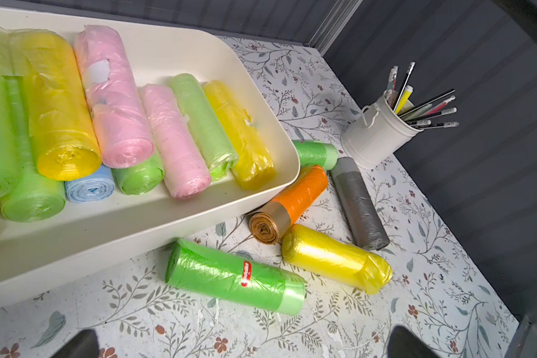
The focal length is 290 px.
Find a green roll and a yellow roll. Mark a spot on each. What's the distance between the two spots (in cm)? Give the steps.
Green roll: at (210, 272), depth: about 28.2 cm
Yellow roll: at (63, 138), depth: about 23.2 cm
Offset in the image plane: about 16.0 cm
Depth offset = 28.2 - 23.2 = 5.0 cm
Total distance = sqrt(offset in the image plane^2 + depth offset^2) = sqrt(16.0^2 + 5.0^2) = 16.8 cm
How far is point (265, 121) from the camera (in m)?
0.40
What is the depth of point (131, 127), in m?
0.26
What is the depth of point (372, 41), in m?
0.70
